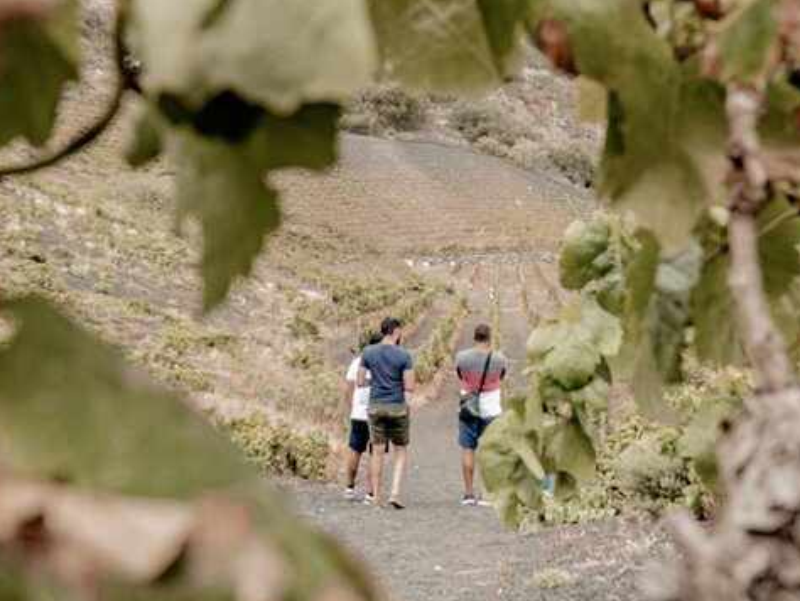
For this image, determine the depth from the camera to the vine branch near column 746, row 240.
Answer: 111.2 centimetres
